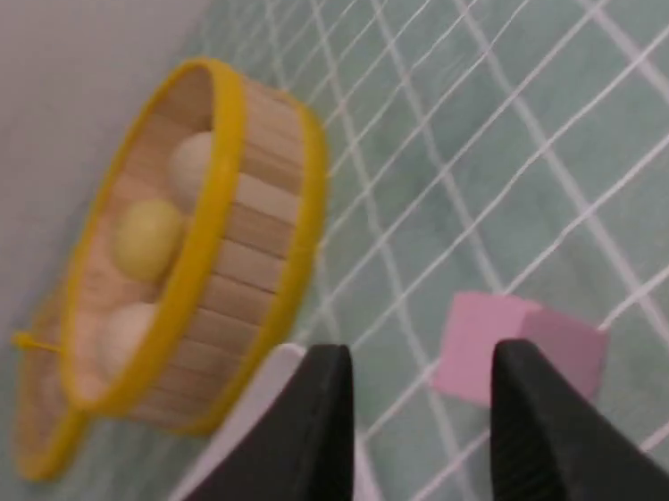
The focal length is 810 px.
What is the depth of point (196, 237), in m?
0.399
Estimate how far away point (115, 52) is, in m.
0.824
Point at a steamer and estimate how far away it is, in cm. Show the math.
Pixel: (244, 233)
Edges: (105, 417), (285, 93)
Size in pixels = √((285 - 105)² + (417 - 93)²) = 371 px
Physical size ≈ 20.5 cm
Distance from the camera = focal length · physical size / size in pixels = 810 · 20.5 / 371 = 44.8 cm
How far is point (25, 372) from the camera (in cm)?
78.2
